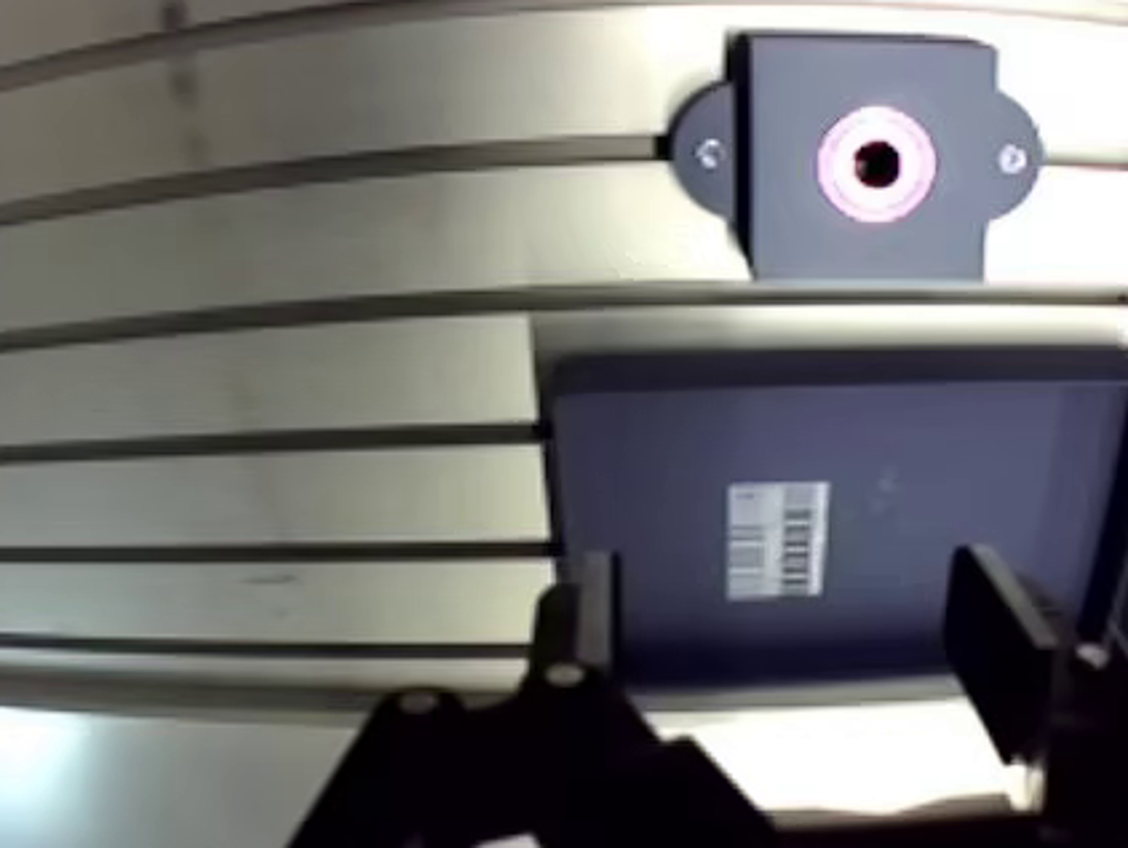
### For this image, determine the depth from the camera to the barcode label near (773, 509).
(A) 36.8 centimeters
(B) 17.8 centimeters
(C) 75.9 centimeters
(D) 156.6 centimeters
A

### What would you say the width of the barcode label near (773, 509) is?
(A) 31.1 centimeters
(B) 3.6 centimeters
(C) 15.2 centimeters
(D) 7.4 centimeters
B

